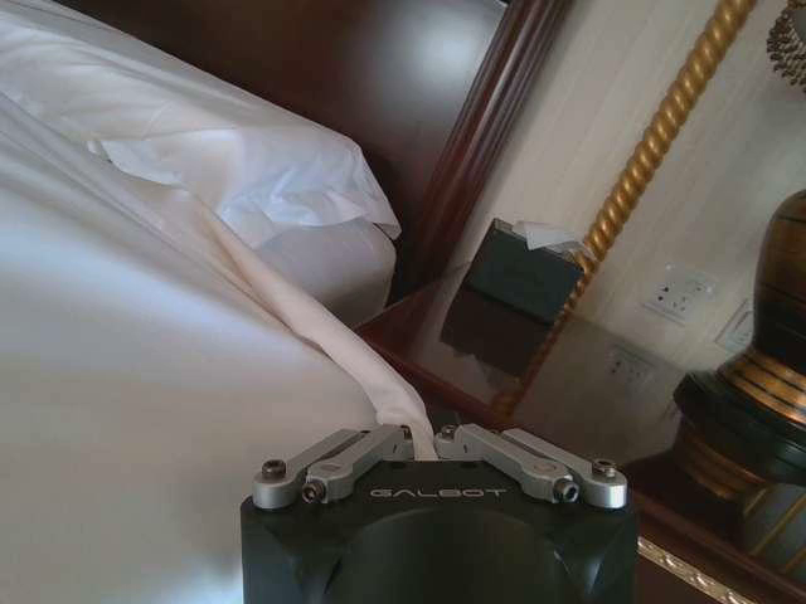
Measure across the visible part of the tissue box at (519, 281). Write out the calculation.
Physical size ~ 8.5 cm
Opposite edges: (508, 305), (536, 250)
Size in pixels = sqrt((536 - 508)**2 + (305 - 250)**2) = 62 px
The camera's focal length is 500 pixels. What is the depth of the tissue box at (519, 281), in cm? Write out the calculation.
Depth = focal length * physical size / size in pixels = 500 * 8.5 / 62 = 68.5 cm
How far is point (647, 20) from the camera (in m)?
0.758
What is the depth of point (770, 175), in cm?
73.9
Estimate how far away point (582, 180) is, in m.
0.838
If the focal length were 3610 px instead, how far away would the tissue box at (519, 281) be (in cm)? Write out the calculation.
Depth = focal length * physical size / size in pixels = 3610 * 8.5 / 62 = 494.9 cm
